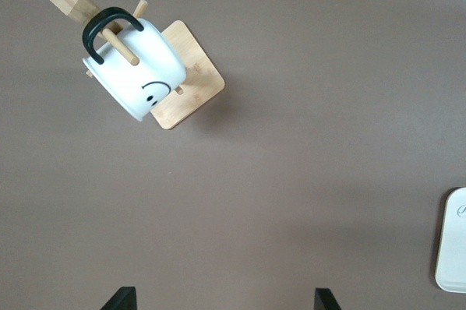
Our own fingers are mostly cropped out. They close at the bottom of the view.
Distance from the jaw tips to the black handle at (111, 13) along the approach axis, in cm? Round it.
15 cm
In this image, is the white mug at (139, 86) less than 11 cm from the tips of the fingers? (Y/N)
N
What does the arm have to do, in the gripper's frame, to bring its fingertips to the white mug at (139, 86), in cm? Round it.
11 cm left, 16 cm up, 19 cm forward
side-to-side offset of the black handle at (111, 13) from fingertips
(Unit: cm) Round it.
12 cm left
